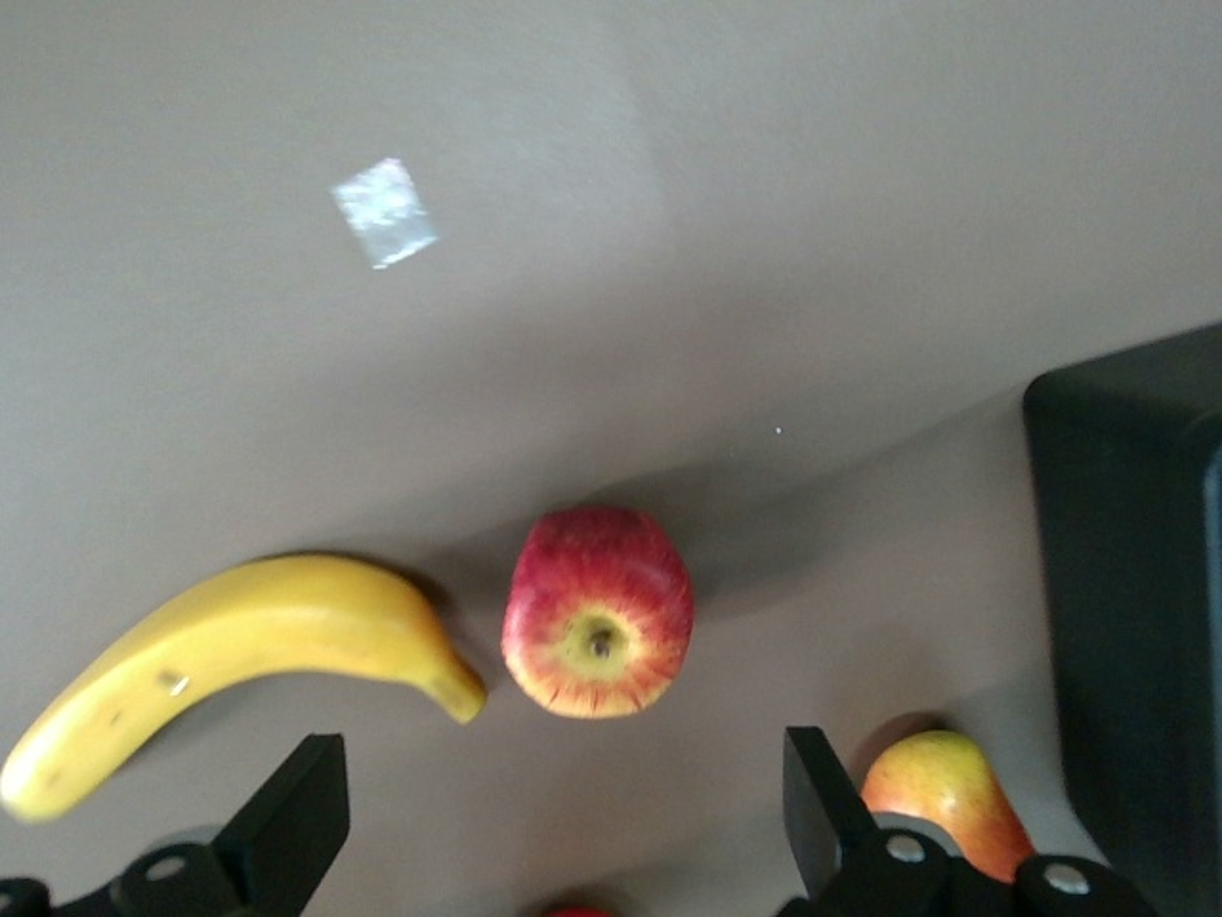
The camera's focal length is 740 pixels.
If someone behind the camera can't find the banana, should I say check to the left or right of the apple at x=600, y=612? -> left
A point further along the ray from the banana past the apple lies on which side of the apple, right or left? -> right
